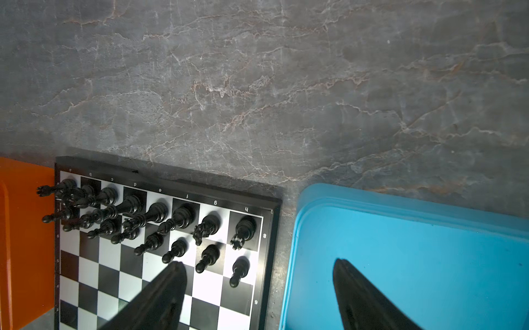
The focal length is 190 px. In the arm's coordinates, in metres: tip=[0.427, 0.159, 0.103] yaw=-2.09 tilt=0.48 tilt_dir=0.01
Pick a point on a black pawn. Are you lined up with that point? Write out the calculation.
Black pawn: at (210, 253)
Where the gripper would land: (278, 217)
Offset right in the image ≈ -0.065 m
Offset up in the image ≈ -0.036 m
Image right, in the arm's axes = (cos(yaw), sin(yaw)) = (cos(-2.09), sin(-2.09)) = (-0.496, -0.868)
Image up, in the arm's axes = (-sin(yaw), cos(yaw)) = (0.868, -0.496)
Move = offset right · image right + offset up · image up = -0.065 · (-0.496, -0.868) + (-0.036) · (0.868, -0.496) = (0.001, 0.074) m
New position = tip + move = (0.427, 0.159) + (0.001, 0.074) = (0.428, 0.233) m
Distance to move = √(0.001² + 0.074²) = 0.074 m
Lined up (within 0.02 m)? 0.074 ≥ 0.02, so no
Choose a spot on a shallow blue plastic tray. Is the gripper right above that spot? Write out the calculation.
Shallow blue plastic tray: at (443, 257)
Where the gripper would land: (278, 217)
Offset right in the image ≈ 0.133 m
Offset up in the image ≈ -0.024 m
Image right, in the arm's axes = (cos(yaw), sin(yaw)) = (cos(-2.09), sin(-2.09)) = (-0.496, -0.868)
Image up, in the arm's axes = (-sin(yaw), cos(yaw)) = (0.868, -0.496)
Move = offset right · image right + offset up · image up = 0.133 · (-0.496, -0.868) + (-0.024) · (0.868, -0.496) = (-0.087, -0.104) m
New position = tip + move = (0.427, 0.159) + (-0.087, -0.104) = (0.340, 0.055) m
Distance to move = √((-0.087)² + (-0.104)²) = 0.136 m
Lined up (within 0.02 m)? 0.136 ≥ 0.02, so no
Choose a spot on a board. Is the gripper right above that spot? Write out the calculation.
Board: at (102, 275)
Where the gripper would land: (278, 217)
Offset right in the image ≈ -0.211 m
Offset up in the image ≈ -0.082 m
Image right, in the arm's axes = (cos(yaw), sin(yaw)) = (cos(-2.09), sin(-2.09)) = (-0.496, -0.868)
Image up, in the arm's axes = (-sin(yaw), cos(yaw)) = (0.868, -0.496)
Move = offset right · image right + offset up · image up = -0.211 · (-0.496, -0.868) + (-0.082) · (0.868, -0.496) = (0.033, 0.224) m
New position = tip + move = (0.427, 0.159) + (0.033, 0.224) = (0.460, 0.383) m
Distance to move = √(0.033² + 0.224²) = 0.226 m
Lined up (within 0.02 m)? 0.226 ≥ 0.02, so no
